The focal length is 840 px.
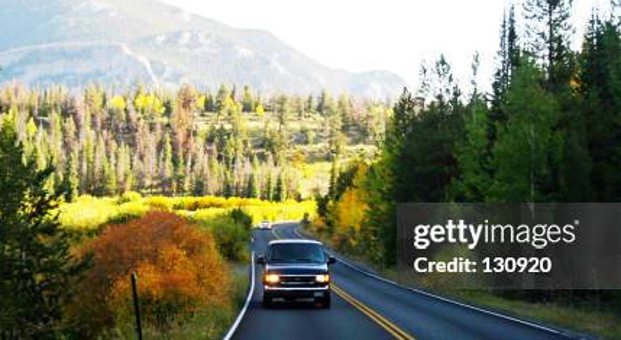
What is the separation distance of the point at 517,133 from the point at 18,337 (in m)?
23.0

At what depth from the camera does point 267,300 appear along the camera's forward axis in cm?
2760

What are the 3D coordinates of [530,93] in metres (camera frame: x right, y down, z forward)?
(10.33, -3.60, 39.15)

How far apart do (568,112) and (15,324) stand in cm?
2643

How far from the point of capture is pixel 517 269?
134 ft

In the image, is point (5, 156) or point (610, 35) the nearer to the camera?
point (5, 156)

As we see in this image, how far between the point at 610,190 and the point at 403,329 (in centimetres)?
1479

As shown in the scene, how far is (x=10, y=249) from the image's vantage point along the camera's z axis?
2707 centimetres

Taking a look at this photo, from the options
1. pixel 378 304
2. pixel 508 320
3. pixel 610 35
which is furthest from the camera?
pixel 610 35

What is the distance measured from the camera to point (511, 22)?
75603mm

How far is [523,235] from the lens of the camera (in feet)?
130

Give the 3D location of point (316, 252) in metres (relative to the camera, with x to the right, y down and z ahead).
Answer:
(0.20, 2.82, 28.59)

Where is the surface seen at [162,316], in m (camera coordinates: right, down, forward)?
(-4.53, 4.49, 25.73)

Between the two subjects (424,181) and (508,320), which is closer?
(508,320)

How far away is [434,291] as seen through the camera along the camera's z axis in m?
38.8

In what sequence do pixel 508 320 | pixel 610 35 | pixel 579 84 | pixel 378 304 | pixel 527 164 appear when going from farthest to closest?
1. pixel 610 35
2. pixel 579 84
3. pixel 527 164
4. pixel 378 304
5. pixel 508 320

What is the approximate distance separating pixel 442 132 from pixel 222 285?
30374 millimetres

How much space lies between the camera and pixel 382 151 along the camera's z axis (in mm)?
71259

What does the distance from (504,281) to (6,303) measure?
80.9ft

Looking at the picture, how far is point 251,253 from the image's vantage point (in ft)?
228

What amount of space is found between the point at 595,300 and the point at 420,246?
2275cm

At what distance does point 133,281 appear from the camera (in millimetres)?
13094
